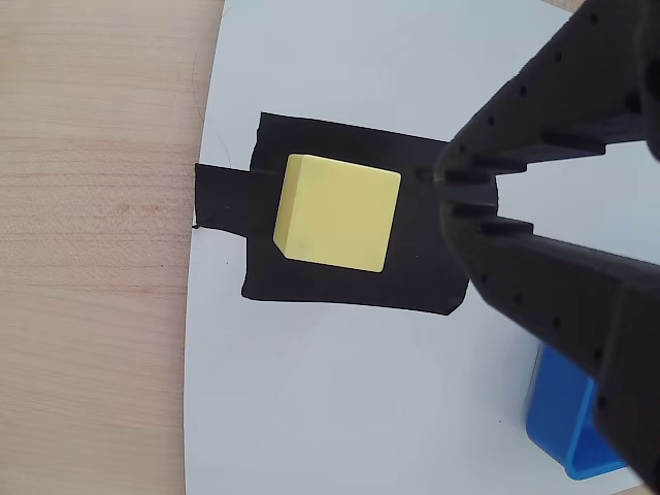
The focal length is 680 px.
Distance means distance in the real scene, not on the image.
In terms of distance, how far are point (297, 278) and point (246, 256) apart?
0.083ft

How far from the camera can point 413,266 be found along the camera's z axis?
319 millimetres

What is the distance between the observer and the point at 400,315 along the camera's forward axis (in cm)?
32.2

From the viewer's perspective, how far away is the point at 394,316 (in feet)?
1.05

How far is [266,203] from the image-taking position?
0.29 meters

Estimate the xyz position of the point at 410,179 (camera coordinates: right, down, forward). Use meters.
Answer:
(0.026, -0.029, 0.308)

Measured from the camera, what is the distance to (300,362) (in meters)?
0.32

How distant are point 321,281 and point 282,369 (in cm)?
4.6

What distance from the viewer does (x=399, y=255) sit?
1.037 ft

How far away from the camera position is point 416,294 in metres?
0.32

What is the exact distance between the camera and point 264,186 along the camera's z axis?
0.29 m

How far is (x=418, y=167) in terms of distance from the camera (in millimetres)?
308

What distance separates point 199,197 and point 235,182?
0.055 ft

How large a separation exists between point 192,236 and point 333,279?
6.7 cm

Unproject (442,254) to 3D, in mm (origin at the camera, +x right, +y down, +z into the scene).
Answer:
(42, 5, 321)

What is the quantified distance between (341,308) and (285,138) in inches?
3.25

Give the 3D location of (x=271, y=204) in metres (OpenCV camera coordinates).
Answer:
(-0.036, -0.017, 0.295)

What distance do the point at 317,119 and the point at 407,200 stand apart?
2.19 inches
